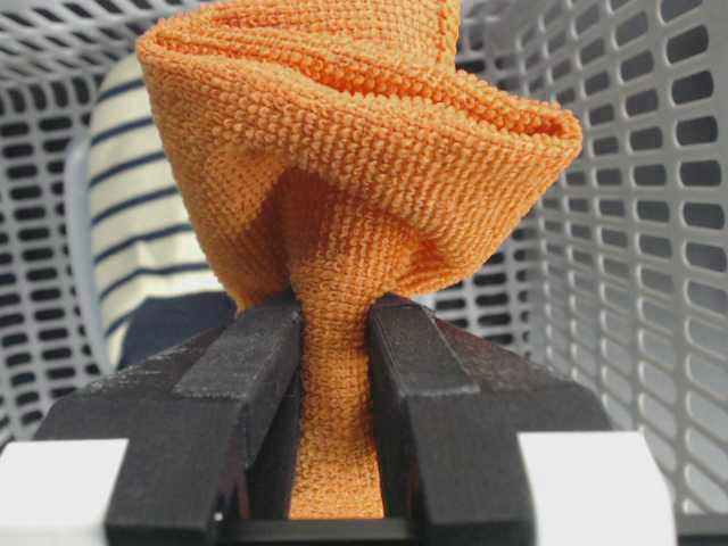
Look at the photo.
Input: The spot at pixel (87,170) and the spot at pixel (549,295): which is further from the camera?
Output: The spot at pixel (549,295).
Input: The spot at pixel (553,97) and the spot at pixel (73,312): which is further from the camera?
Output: The spot at pixel (73,312).
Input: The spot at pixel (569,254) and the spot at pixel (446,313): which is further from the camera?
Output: The spot at pixel (446,313).
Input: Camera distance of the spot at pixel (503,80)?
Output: About 46.2cm.
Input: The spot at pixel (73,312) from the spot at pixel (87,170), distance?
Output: About 12.1cm.
